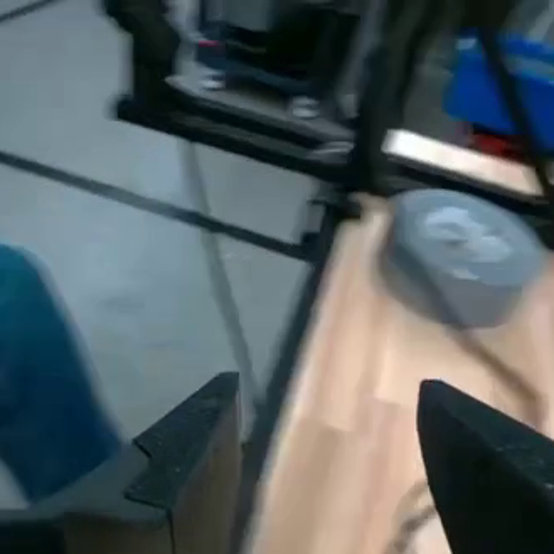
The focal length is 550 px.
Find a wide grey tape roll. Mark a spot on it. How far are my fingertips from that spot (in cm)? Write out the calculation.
Where the fingertips would meet: at (334, 398), depth ~ 10.9 cm
Wide grey tape roll: at (450, 258), depth ~ 43.6 cm
Forward = object depth - fingertip depth = 43.6 - 10.9 = 32.7 cm
Right of the fingertips ~ 12.4 cm
Down from the fingertips ~ -5.6 cm
Straight-line distance = sqrt(forward**2 + right**2 + down**2) = sqrt(32.7**2 + 12.4**2 + (-5.6)**2) = 35.4 cm
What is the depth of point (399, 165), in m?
0.605
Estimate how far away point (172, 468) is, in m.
0.067
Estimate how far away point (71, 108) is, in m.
2.110
